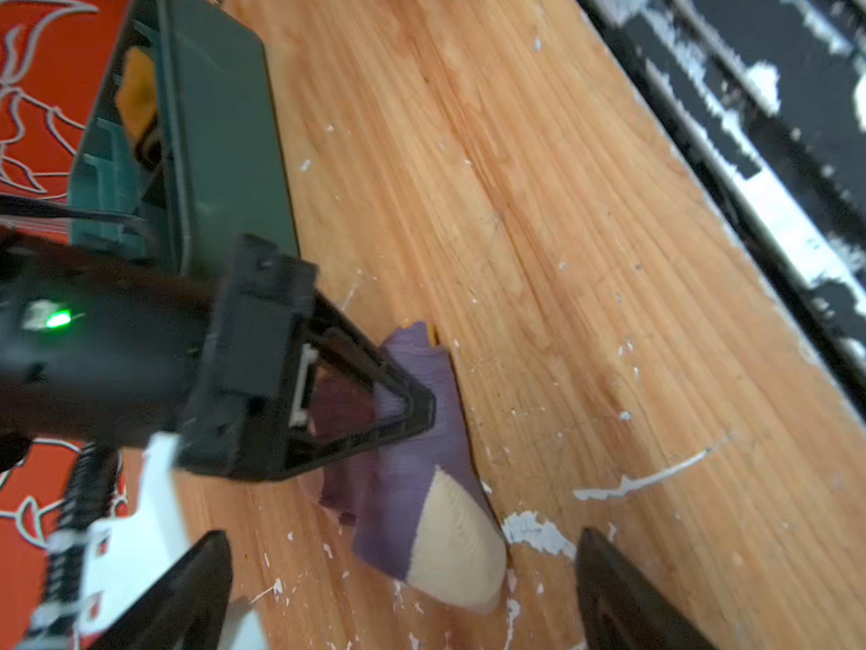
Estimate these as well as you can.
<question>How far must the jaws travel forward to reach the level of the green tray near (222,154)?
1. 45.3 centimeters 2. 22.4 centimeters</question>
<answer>2. 22.4 centimeters</answer>
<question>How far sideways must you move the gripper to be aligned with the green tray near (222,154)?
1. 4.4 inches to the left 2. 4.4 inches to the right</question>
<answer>1. 4.4 inches to the left</answer>
